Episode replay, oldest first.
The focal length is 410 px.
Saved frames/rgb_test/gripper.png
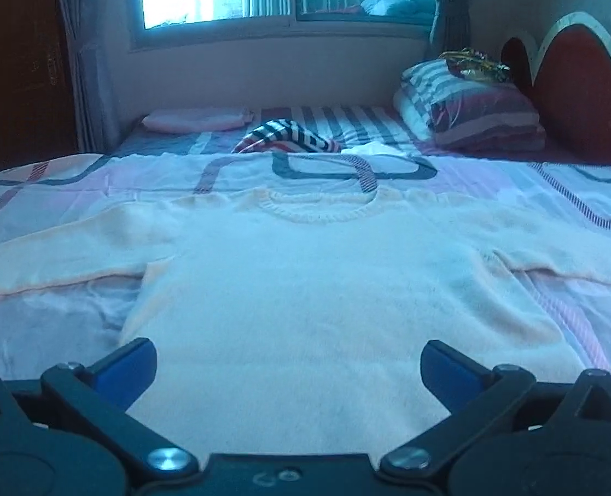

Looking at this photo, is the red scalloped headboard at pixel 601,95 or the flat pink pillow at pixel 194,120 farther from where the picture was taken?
flat pink pillow
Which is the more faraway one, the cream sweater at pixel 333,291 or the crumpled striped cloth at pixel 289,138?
crumpled striped cloth
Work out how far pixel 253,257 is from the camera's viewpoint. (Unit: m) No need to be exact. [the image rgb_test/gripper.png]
0.41
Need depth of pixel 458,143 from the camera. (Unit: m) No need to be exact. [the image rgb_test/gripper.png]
1.47
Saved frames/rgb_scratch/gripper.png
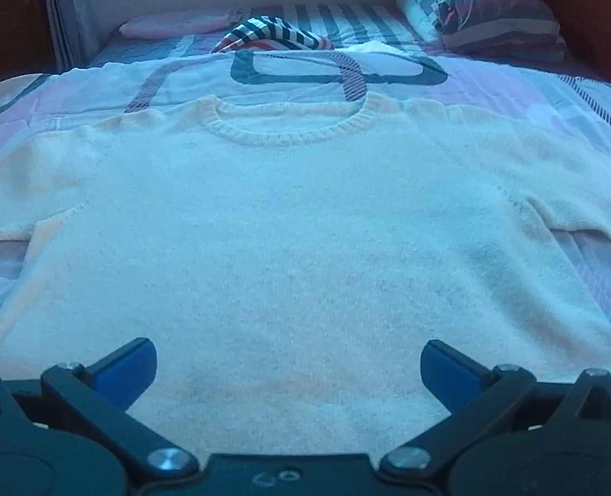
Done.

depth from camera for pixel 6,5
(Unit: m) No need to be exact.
1.43
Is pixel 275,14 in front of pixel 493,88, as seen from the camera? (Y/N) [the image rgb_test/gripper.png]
N
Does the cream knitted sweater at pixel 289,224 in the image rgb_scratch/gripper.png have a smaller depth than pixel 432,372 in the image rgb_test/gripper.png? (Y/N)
N
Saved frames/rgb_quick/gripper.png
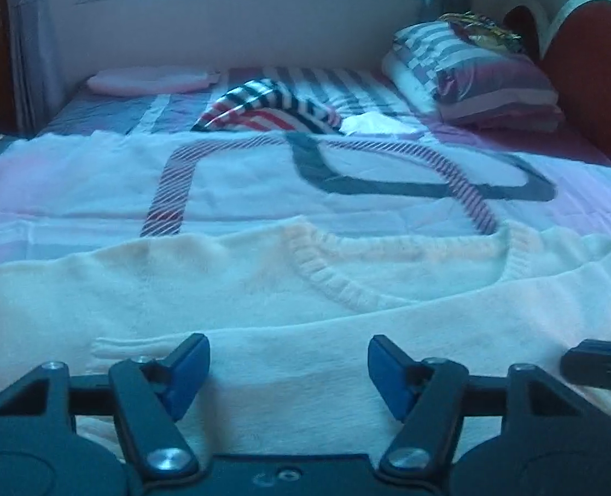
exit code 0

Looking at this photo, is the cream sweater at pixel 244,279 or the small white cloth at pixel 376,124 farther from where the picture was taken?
small white cloth
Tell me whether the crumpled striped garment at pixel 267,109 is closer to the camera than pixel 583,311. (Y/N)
N
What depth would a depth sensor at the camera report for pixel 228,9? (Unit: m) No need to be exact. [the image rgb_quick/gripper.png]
1.53
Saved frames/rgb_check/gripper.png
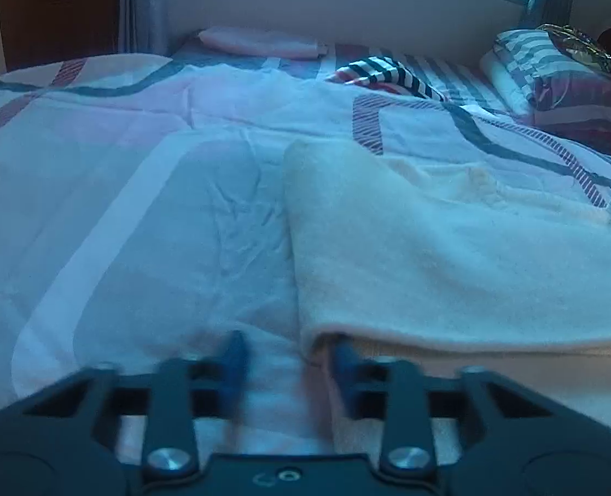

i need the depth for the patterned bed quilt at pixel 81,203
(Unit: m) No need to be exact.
0.22
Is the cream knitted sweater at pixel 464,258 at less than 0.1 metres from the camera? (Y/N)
N
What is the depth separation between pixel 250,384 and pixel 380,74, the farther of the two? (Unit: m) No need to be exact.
0.68
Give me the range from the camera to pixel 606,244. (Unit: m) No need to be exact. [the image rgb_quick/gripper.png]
0.27
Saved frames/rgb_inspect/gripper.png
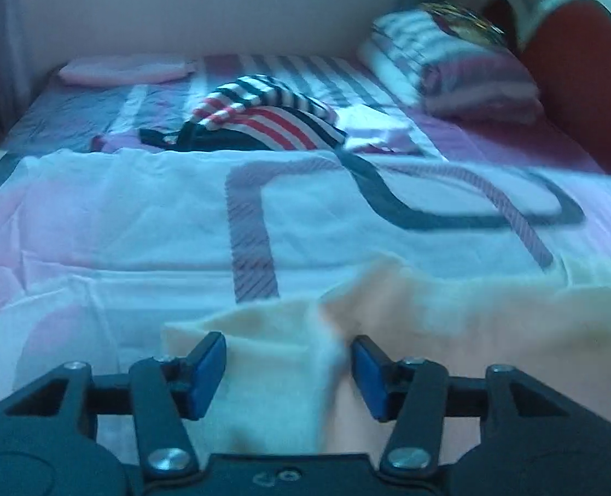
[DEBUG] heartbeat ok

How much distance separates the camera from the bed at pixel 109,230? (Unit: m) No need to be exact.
0.25
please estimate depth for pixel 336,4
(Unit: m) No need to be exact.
1.60
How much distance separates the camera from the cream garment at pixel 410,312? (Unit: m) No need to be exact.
0.23
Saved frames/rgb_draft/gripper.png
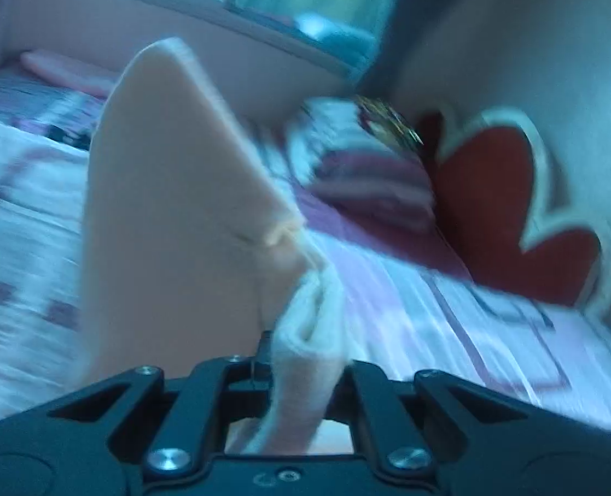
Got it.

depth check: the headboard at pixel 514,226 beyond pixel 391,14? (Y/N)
N
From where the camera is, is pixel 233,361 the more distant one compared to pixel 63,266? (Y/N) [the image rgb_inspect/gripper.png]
N
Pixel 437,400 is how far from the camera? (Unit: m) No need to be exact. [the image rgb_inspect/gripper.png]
0.08
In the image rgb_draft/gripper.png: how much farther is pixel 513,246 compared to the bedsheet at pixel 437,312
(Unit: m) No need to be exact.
0.79
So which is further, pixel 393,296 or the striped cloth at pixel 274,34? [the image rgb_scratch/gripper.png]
striped cloth at pixel 274,34
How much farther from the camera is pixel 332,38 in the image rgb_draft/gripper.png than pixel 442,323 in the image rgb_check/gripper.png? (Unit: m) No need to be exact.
1.93
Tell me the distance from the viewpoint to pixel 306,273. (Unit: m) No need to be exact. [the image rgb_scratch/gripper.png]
0.23
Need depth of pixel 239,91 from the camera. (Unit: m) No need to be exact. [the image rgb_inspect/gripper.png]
0.79
